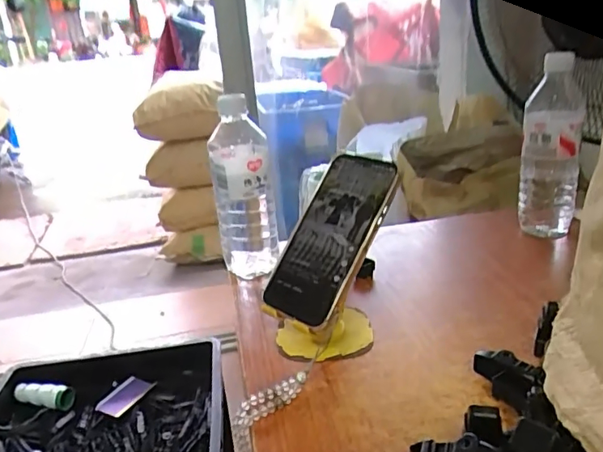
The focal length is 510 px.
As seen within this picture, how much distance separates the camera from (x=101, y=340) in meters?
1.787

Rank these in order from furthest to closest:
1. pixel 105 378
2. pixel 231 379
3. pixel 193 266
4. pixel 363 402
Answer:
pixel 193 266 → pixel 231 379 → pixel 105 378 → pixel 363 402

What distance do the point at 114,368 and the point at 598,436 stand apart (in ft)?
3.022

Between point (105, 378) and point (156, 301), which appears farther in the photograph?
point (156, 301)

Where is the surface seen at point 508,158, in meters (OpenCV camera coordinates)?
(0.439, -0.143, 1.087)

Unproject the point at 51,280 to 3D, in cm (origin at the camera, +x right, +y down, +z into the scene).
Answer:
(-108.4, 23.9, 222.2)

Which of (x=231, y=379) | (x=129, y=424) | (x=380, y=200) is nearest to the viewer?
(x=380, y=200)

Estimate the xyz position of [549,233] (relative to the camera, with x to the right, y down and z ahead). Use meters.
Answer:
(0.330, 0.010, 0.681)

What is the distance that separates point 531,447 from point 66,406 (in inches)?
34.65

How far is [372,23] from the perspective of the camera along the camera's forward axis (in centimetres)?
250.7

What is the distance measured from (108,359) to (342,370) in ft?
2.352

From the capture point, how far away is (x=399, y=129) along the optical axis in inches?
44.50

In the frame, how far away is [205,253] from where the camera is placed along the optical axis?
2.197 metres

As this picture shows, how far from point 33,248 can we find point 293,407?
2.582 meters

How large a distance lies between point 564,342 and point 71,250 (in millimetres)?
2556

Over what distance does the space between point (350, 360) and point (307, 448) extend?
0.110m

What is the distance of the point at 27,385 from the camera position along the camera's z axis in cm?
97.0

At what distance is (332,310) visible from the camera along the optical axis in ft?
1.419

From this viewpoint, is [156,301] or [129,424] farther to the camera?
[156,301]

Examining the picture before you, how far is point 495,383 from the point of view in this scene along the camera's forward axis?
1.290 feet

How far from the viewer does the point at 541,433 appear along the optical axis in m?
0.280

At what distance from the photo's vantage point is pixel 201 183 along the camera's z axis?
6.582 ft

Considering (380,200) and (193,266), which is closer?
(380,200)
